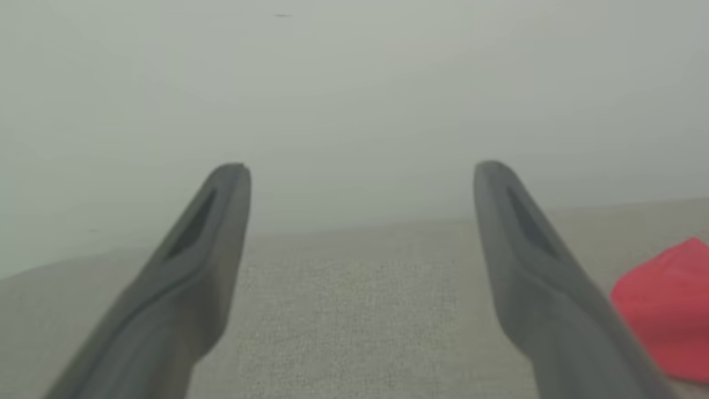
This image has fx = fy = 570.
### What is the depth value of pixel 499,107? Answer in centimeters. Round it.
59

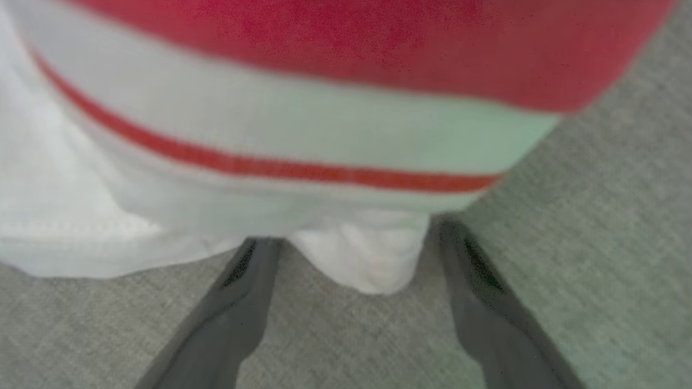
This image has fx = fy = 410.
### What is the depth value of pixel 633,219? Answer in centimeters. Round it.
9

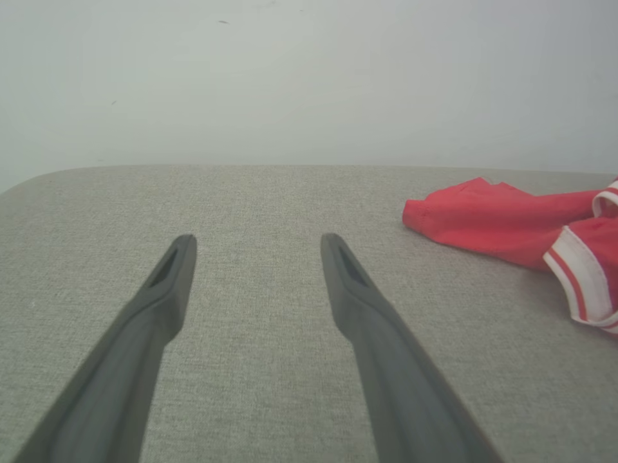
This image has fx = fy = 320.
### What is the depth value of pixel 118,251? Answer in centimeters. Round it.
25

